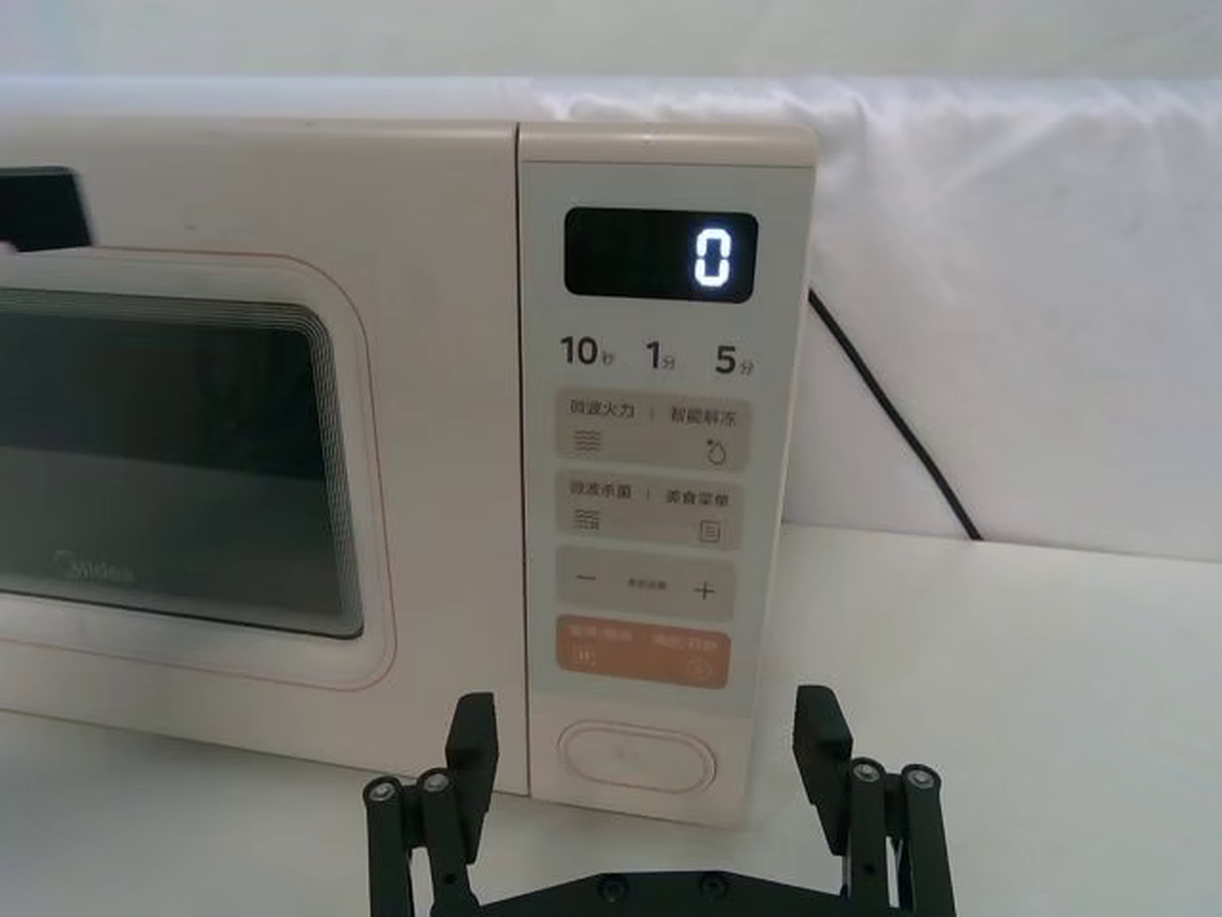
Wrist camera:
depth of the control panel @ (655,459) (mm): 223
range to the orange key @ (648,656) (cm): 24.9
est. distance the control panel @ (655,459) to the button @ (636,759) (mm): 115
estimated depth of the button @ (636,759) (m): 0.267
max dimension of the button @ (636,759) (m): 0.056
